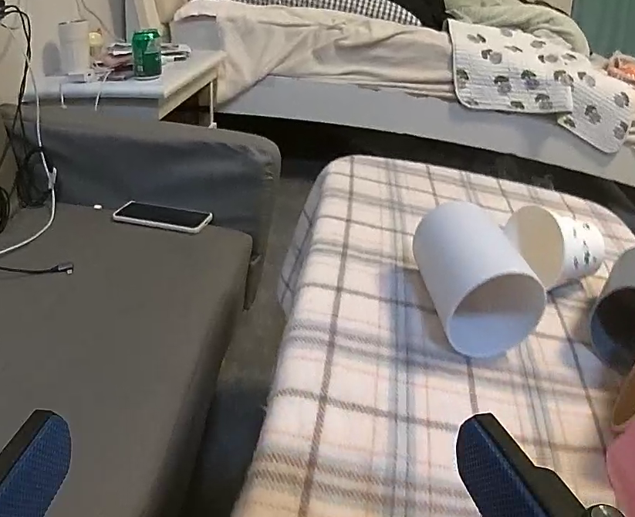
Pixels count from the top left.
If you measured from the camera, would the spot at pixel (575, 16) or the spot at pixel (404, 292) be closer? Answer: spot at pixel (404, 292)
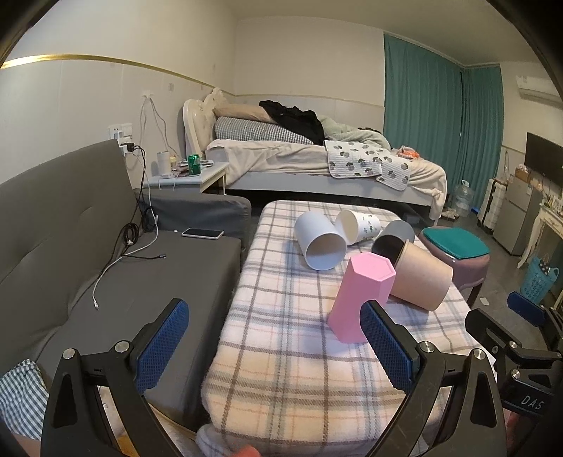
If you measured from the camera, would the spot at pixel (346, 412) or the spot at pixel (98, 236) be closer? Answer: spot at pixel (346, 412)
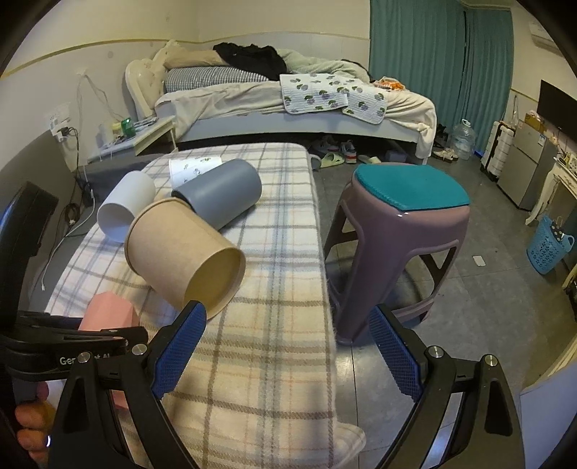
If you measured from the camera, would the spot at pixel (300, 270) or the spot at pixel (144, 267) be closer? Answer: spot at pixel (144, 267)
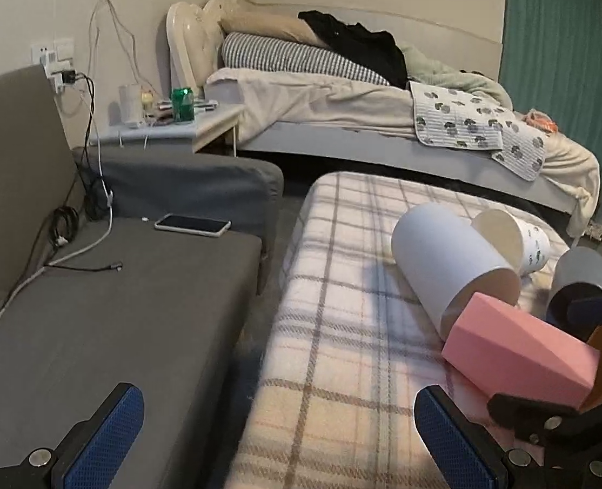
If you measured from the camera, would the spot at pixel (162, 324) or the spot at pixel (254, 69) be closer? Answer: spot at pixel (162, 324)
